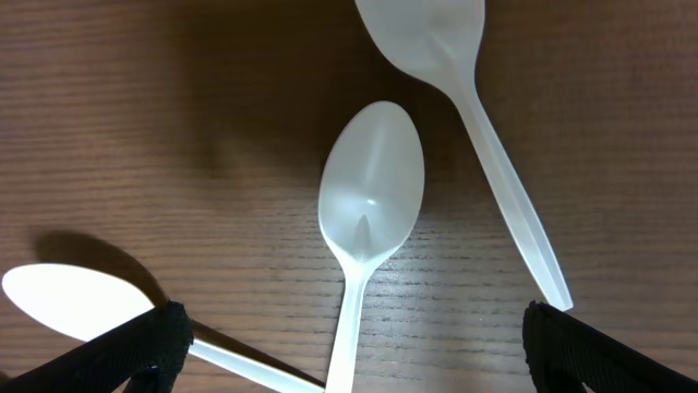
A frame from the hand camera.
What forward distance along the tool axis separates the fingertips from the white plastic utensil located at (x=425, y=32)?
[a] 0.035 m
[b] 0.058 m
[b] 0.058 m
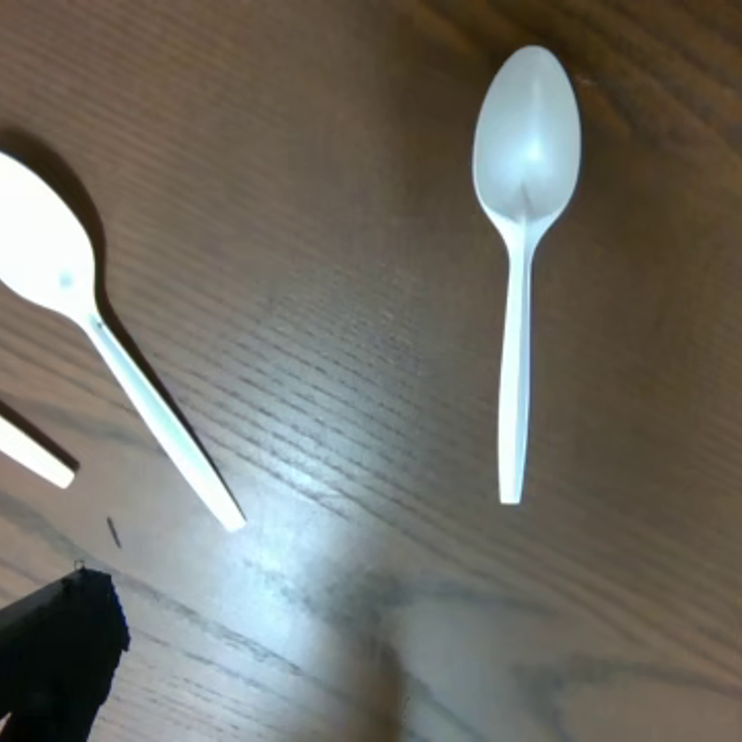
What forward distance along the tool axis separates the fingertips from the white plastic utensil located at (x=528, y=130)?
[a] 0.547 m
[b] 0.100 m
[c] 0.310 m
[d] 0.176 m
[d] 0.176 m
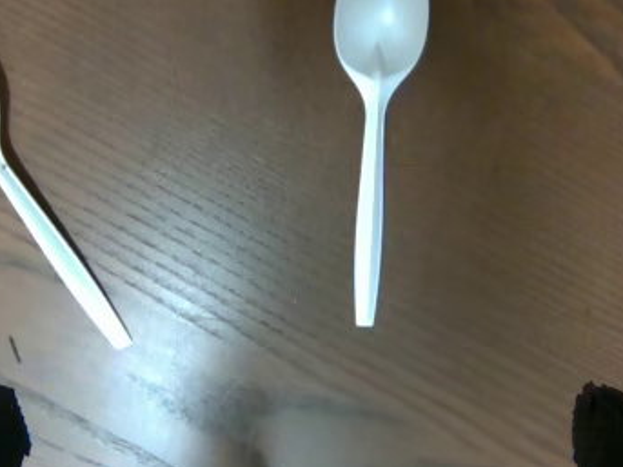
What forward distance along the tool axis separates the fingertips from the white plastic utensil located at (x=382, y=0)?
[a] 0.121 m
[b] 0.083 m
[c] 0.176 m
[c] 0.176 m
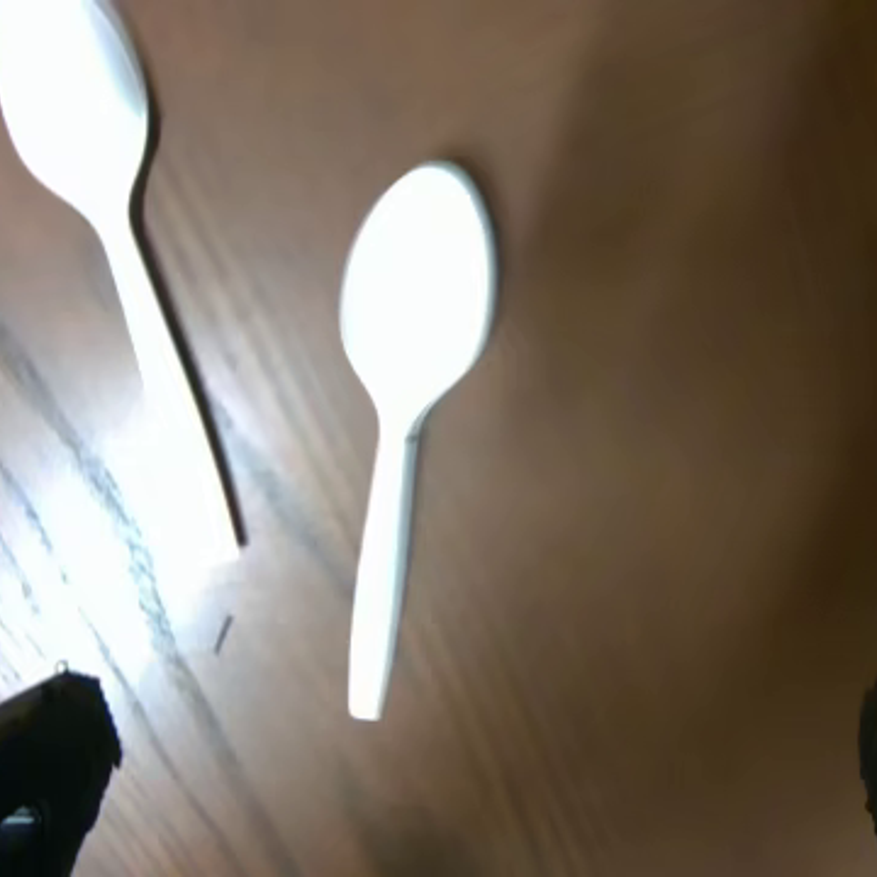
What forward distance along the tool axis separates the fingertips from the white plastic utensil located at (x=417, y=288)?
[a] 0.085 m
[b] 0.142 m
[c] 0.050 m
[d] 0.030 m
[b] 0.142 m
